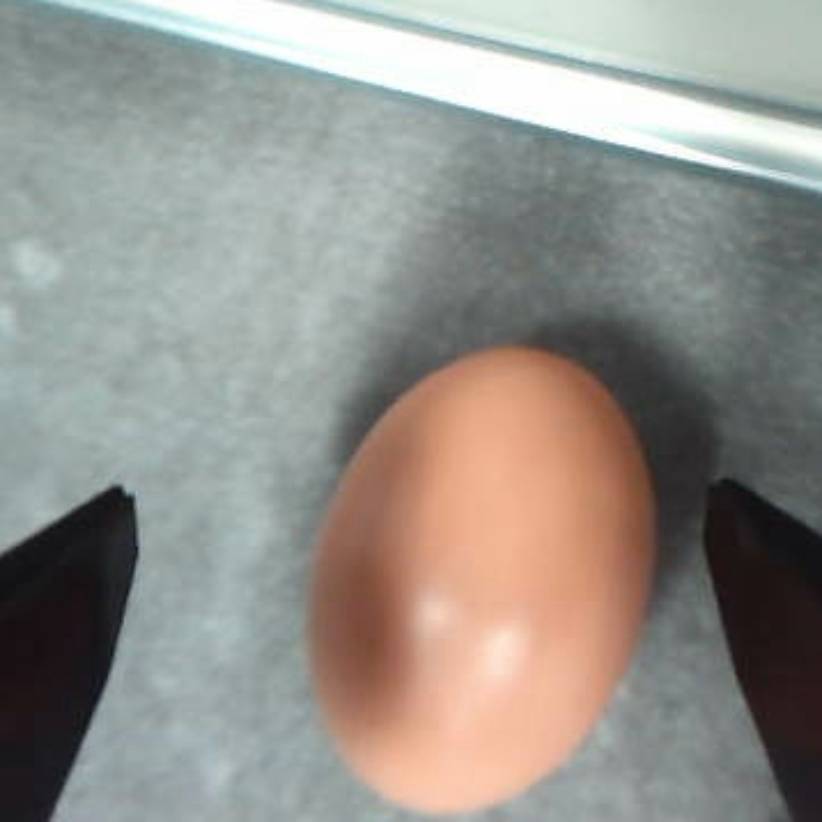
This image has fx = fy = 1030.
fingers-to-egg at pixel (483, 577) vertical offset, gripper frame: down 8 mm
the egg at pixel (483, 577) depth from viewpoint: 125 mm
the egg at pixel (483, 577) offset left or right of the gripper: right 7 mm
